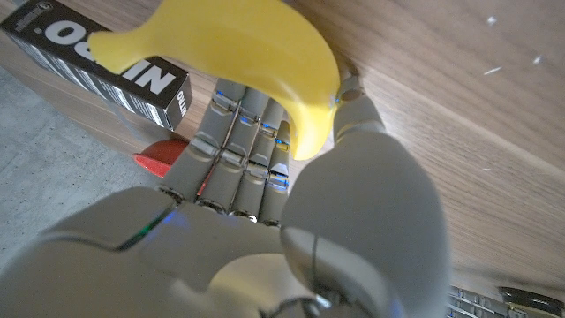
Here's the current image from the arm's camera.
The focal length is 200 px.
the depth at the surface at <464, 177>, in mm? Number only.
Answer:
172
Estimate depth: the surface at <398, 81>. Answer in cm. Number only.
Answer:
12.1
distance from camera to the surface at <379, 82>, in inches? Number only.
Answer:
4.9
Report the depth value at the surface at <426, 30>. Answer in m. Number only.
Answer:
0.095
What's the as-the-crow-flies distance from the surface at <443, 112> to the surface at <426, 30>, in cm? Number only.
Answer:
5.6
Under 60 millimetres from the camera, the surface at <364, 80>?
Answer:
no
